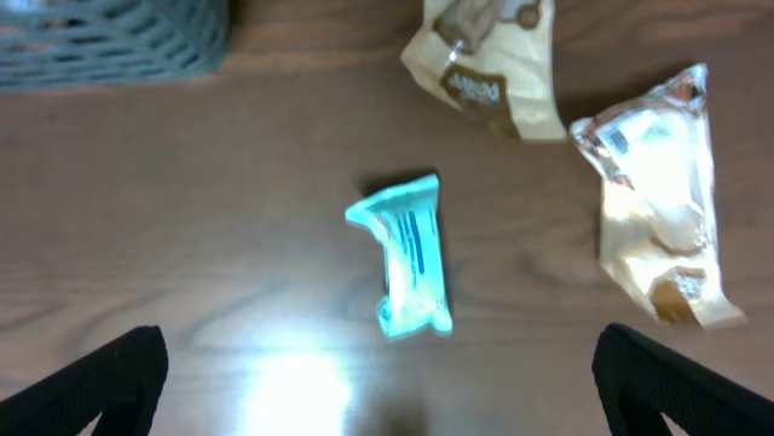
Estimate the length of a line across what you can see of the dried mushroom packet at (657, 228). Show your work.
Physical span: about 18.5 cm
Opposite edges: (638, 98), (671, 323)
Span in the image = sqrt((671 - 638)^2 + (323 - 98)^2) = 227 px
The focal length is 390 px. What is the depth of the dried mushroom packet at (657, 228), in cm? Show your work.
Depth = focal length * physical span / span in the image = 390 * 18.5 / 227 = 31.8 cm
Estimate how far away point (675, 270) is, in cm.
30.1
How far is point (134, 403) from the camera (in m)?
0.088
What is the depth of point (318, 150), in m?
0.349
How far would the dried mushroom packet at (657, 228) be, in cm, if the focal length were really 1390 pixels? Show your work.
Depth = focal length * physical span / span in the image = 1390 * 18.5 / 227 = 113.3 cm
